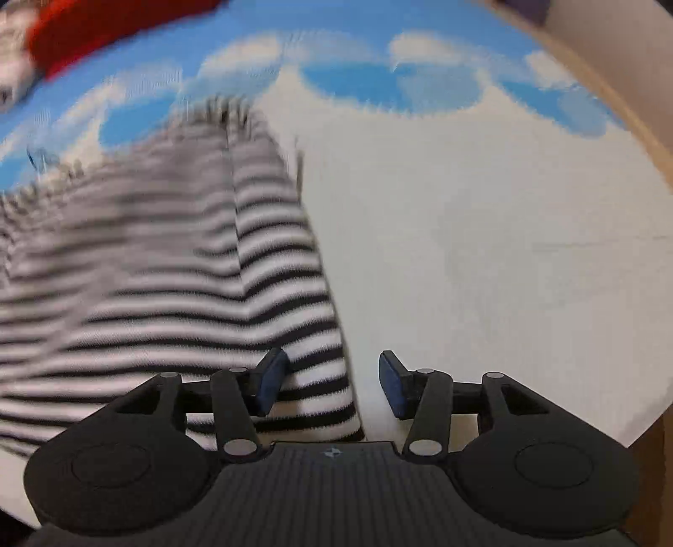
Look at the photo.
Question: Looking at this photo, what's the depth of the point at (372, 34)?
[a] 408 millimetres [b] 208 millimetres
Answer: a

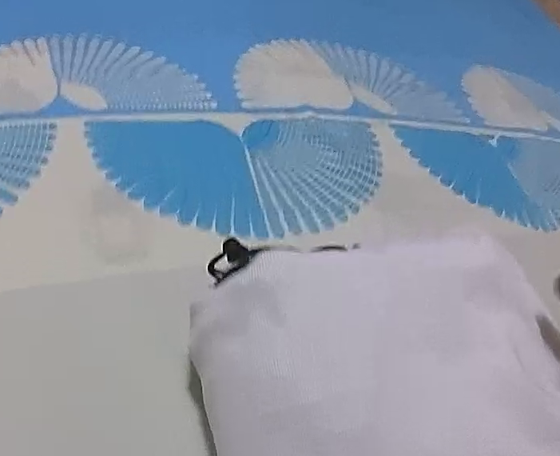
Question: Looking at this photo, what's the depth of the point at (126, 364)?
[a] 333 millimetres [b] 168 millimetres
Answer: a

